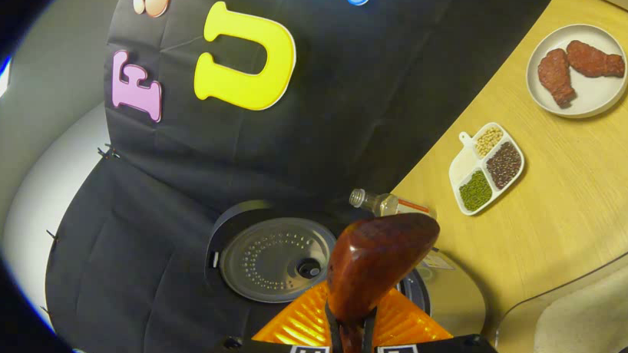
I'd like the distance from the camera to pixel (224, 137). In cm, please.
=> ~83.2 centimetres
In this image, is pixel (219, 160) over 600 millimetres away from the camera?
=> Yes
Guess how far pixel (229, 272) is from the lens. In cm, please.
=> ~34.0 centimetres
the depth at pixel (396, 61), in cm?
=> ~53.7 centimetres
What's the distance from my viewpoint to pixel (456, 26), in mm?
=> ~422 millimetres
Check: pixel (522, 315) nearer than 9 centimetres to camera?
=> No
